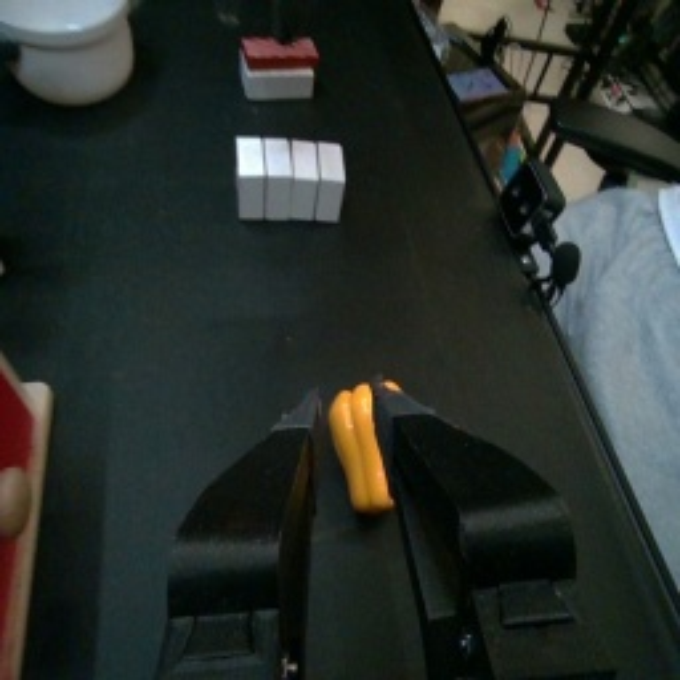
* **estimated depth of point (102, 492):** 251 millimetres
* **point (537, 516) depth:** 72 millimetres
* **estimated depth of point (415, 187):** 415 millimetres
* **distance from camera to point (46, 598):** 225 millimetres
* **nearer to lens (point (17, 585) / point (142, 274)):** point (17, 585)
